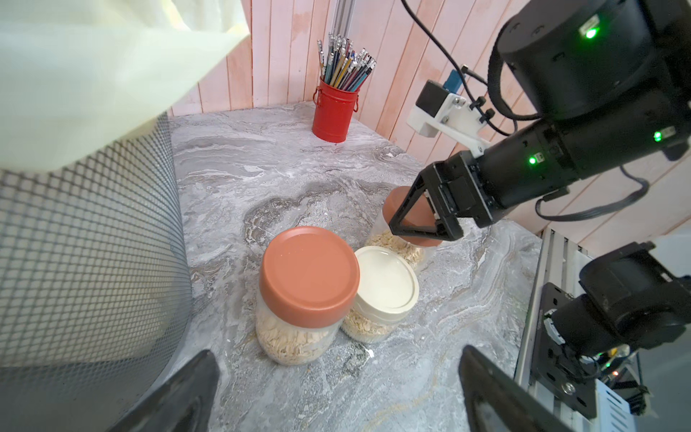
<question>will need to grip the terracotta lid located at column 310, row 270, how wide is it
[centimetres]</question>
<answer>7.5 centimetres.</answer>
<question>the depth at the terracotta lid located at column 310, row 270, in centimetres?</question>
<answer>19.0 centimetres.</answer>
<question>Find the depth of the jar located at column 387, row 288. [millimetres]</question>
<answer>244 millimetres.</answer>
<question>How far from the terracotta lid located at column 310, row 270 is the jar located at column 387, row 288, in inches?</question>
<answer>3.7 inches.</answer>
